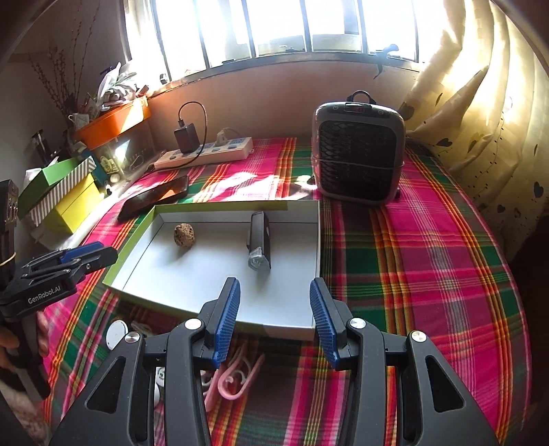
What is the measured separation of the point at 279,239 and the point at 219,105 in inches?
18.44

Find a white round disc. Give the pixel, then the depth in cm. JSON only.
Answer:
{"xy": [115, 335], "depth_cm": 14.5}

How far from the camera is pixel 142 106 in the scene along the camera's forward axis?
466mm

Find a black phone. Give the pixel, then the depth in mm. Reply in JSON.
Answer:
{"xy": [154, 197], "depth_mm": 357}

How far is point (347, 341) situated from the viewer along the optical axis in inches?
2.80

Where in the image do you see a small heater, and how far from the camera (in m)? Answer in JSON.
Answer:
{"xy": [359, 151], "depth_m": 0.220}

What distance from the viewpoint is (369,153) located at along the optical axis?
0.708 ft

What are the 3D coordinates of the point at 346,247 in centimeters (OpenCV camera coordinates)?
(8.3, 1.9, 22.8)

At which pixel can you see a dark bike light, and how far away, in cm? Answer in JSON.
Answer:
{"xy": [259, 245], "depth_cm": 21.0}

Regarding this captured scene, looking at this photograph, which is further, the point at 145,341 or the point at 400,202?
the point at 400,202

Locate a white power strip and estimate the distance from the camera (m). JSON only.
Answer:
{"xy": [205, 154], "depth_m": 0.434}

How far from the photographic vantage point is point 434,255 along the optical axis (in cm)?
19.6

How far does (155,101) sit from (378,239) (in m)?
0.715

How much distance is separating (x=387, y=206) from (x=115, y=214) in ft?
1.691

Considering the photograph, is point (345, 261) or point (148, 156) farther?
point (148, 156)

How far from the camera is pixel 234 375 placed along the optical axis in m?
0.134

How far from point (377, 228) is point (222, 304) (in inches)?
8.57

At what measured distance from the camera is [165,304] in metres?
0.161

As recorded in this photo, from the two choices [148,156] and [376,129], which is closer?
[376,129]

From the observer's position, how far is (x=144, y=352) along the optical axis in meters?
0.060

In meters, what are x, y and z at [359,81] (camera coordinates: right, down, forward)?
(0.205, -0.352, 0.380)

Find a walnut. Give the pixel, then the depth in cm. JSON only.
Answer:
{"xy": [184, 234], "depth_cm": 24.3}

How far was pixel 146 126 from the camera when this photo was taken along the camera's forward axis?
0.536m
